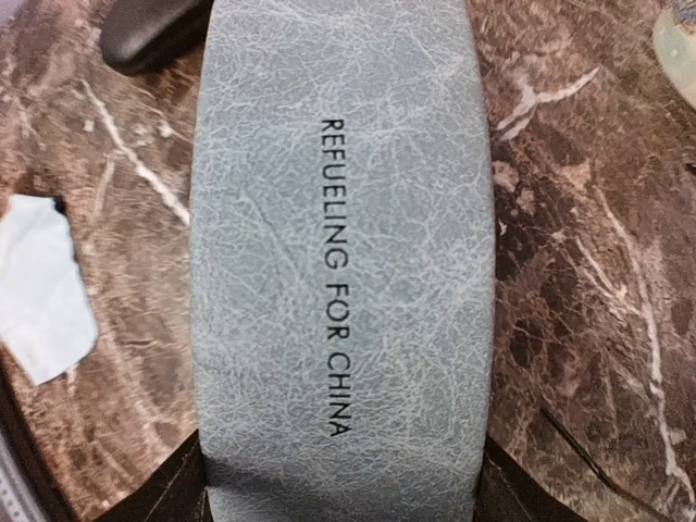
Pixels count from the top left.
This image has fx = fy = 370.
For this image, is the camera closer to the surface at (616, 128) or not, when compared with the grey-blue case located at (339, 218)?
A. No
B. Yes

A

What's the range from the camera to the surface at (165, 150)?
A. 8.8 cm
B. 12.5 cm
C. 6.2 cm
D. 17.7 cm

D

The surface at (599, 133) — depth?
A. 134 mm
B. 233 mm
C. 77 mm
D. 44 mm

A

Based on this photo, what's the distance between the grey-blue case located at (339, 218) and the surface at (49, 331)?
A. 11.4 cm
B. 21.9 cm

B

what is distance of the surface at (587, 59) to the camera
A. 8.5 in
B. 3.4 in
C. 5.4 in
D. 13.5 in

C

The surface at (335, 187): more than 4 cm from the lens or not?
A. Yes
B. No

A

